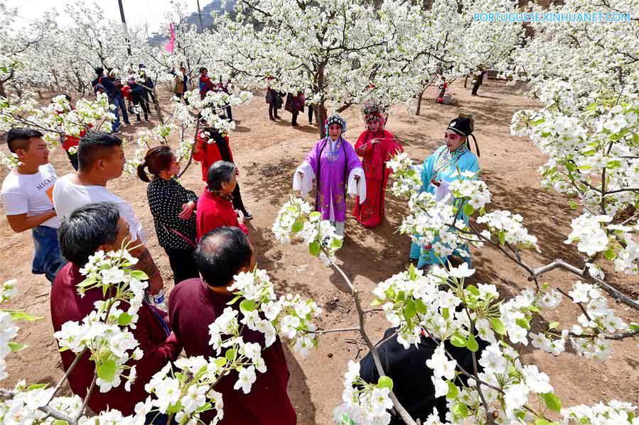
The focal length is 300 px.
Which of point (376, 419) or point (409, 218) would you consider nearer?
point (376, 419)

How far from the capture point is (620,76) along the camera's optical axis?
15.4ft

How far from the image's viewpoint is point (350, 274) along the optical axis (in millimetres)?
4484

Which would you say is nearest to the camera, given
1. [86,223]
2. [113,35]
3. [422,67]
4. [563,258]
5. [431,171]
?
[86,223]

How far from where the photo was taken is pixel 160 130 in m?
3.49

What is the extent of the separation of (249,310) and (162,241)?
7.99ft

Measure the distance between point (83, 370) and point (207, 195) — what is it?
1788 mm

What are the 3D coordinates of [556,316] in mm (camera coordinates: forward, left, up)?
(3873, -3059, -1337)

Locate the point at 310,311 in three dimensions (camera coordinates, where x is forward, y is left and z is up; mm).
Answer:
(1276, 39, -420)

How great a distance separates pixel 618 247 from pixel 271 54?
5631mm

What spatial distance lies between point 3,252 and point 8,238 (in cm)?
62

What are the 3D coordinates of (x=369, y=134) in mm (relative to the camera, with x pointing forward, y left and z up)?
(5172, -856, 1345)

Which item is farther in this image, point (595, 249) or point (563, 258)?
point (563, 258)

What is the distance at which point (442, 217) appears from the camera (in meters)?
1.97

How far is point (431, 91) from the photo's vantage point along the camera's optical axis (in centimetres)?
1905

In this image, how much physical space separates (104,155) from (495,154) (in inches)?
382

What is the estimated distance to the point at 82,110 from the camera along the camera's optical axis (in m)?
3.37

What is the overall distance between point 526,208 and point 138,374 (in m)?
7.12

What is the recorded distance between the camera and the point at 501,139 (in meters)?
10.2

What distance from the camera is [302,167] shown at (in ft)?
15.0

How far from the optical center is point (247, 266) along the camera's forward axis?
1.72 meters

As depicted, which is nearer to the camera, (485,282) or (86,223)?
(86,223)

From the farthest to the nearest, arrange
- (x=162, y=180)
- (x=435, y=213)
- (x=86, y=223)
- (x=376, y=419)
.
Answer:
(x=162, y=180), (x=435, y=213), (x=86, y=223), (x=376, y=419)
